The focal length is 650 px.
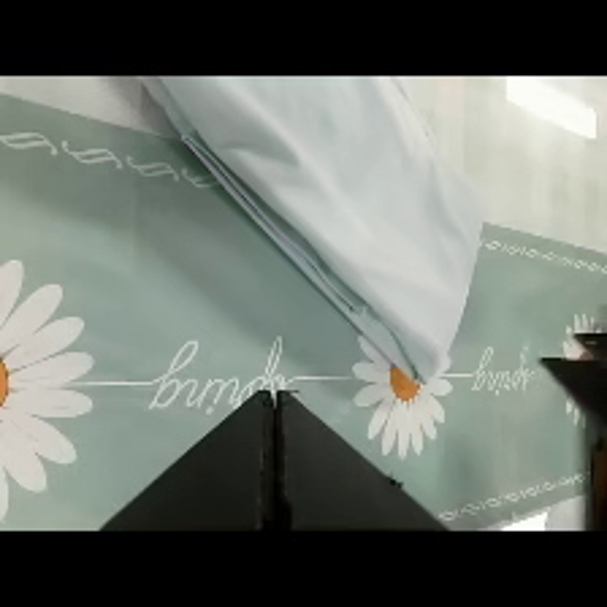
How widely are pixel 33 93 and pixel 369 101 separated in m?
0.250

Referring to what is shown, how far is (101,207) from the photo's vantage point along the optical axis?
0.329 meters

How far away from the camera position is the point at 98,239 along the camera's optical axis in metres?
0.328

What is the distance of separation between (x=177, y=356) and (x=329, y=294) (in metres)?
0.128

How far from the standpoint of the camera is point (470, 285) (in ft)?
1.840

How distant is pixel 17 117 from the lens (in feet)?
0.991

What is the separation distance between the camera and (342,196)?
452 mm

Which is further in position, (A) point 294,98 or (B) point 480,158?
(B) point 480,158

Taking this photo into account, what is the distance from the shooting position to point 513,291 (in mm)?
611

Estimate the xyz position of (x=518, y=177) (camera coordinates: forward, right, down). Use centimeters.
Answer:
(62.2, 22.6, -13.1)

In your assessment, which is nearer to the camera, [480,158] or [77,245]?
[77,245]

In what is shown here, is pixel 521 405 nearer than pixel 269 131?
No

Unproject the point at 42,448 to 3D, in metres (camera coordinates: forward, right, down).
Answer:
(0.305, -0.113, 0.063)

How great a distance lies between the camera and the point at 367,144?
470 millimetres

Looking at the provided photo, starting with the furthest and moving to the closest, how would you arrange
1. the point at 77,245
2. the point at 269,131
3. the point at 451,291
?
the point at 451,291 → the point at 269,131 → the point at 77,245

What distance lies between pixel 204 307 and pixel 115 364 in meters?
0.064

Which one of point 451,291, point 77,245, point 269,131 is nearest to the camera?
point 77,245

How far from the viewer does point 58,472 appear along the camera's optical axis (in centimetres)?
31.0

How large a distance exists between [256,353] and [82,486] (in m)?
0.127

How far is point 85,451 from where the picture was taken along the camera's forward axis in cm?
31.9

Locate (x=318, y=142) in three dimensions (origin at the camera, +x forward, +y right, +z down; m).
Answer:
(0.436, 0.024, -0.115)

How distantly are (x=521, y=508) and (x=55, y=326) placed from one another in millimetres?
482

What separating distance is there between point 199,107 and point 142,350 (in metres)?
0.143
